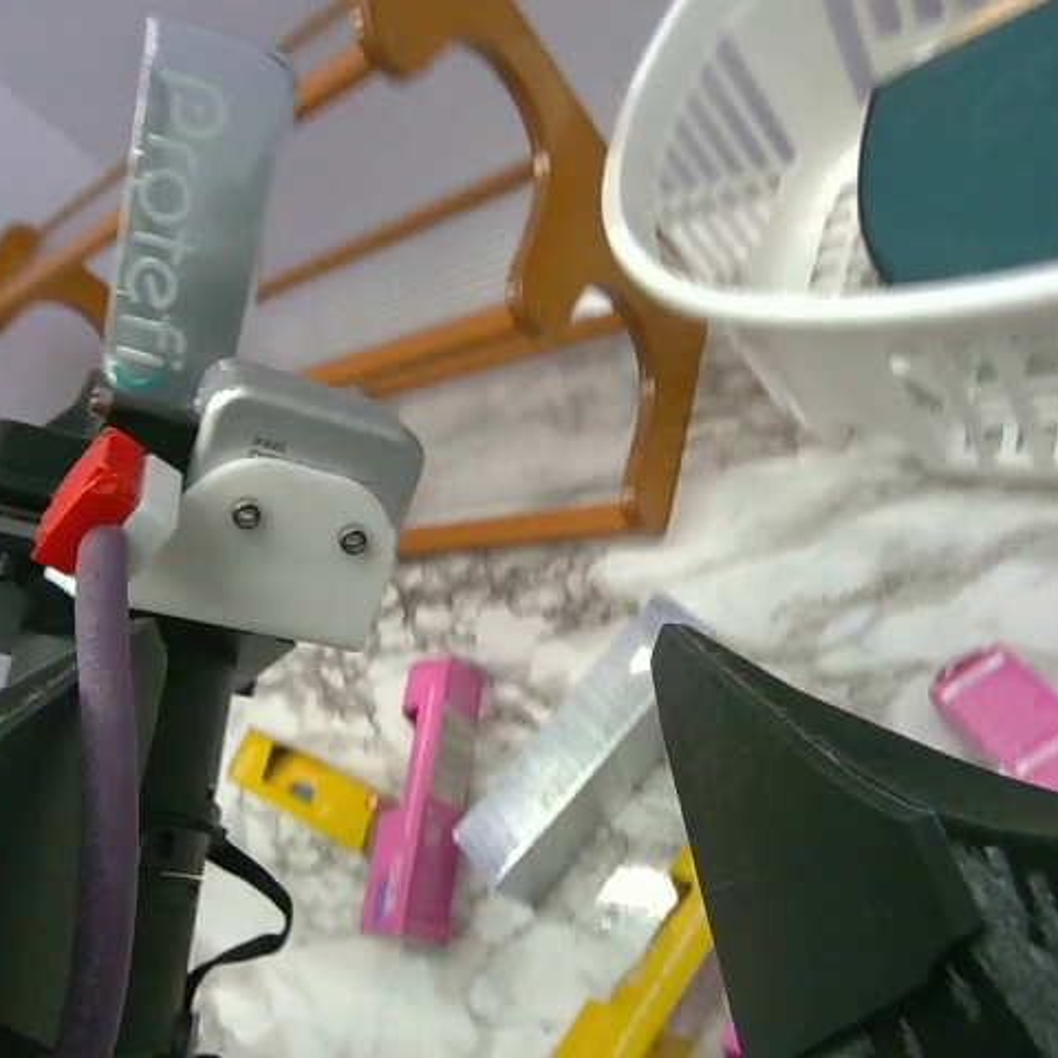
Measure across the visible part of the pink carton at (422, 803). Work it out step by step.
Actual span ≈ 15.7 cm
Edge pixels: (403, 936), (444, 656)
Apparent span = sqrt((444 - 403)^2 + (936 - 656)^2) = 283 px
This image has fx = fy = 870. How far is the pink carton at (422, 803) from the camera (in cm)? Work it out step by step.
Depth = focal length * actual span / apparent span = 870 * 15.7 / 283 = 48.3 cm
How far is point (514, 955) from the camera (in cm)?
44.1
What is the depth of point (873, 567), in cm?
42.4
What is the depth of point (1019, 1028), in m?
0.060
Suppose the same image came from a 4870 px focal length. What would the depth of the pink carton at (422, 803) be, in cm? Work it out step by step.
Depth = focal length * actual span / apparent span = 4870 * 15.7 / 283 = 270.2 cm
